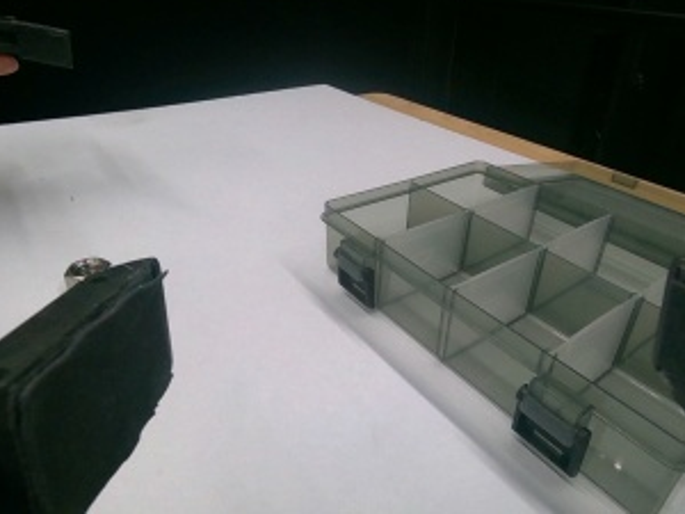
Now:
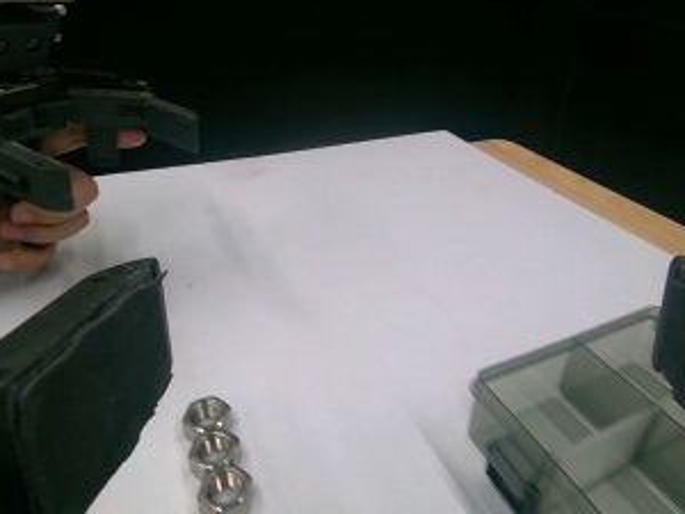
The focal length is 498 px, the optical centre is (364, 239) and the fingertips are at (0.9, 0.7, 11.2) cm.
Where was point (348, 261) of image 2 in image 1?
[229, 173]
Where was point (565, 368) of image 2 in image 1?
[408, 204]
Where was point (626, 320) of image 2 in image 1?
[458, 171]
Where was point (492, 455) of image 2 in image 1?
[338, 260]
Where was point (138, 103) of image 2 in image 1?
[8, 29]
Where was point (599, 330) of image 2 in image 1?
[434, 176]
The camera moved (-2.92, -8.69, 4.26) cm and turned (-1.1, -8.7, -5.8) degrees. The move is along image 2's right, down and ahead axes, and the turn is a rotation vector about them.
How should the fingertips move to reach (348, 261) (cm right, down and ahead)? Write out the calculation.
In image 1: (229, 173)
Lens distortion: small
Corrected for the turn = (229, 173) rotated by (1.1, 8.7, 5.8) degrees = (315, 156)
Shift in y = 156 - 261 = -105 px
Pixels from centre = 156 - 239 = -83 px
Depth = (focal length × move down - pixels from centre × move ahead) / shift = (498 × (-8.69) - (-83) × 4.26) / (-105) = (-4327.62 - (-353.58)) / (-105) = -3974.04 / (-105) = 37.8 cm
Right of the camera = (x - centre x) × depth / focal length = (348 - 364) × 37.8 / 498 = -1.2 cm
Down from the camera = (y - centre y) × depth / focal length = (261 - 239) × 37.8 / 498 = 1.7 cm
From the fingertips = (right, down, depth) - fingertips = (-1.2, 1.7, 37.8) - (0.9, 0.7, 11.2) = (-2.1, 1.0, 26.6) cm
Is that point where the fingertips would close? no
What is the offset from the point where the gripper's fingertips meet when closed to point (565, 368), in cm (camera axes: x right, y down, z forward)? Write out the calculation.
In image 1: (408, 204)
Lens distortion: small
Corrected for the turn = (408, 204) rotated by (1.1, 8.7, 5.8) degrees = (490, 202)
Shift in y = 202 - 368 = -166 px
Pixels from centre = 202 - 239 = -37 px
Depth = (focal length × move down - pixels from centre × move ahead) / shift = (498 × (-8.69) - (-37) × 4.26) / (-166) = (-4327.62 - (-157.62)) / (-166) = -4170 / (-166) = 25.1 cm
Right of the camera = (x - centre x) × depth / focal length = (565 - 364) × 25.1 / 498 = 10.1 cm
Down from the camera = (y - centre y) × depth / focal length = (368 - 239) × 25.1 / 498 = 6.5 cm
From the fingertips = (right, down, depth) - fingertips = (10.1, 6.5, 25.1) - (0.9, 0.7, 11.2) = (9.2, 5.8, 13.9) cm
Is that point where the fingertips would close? no
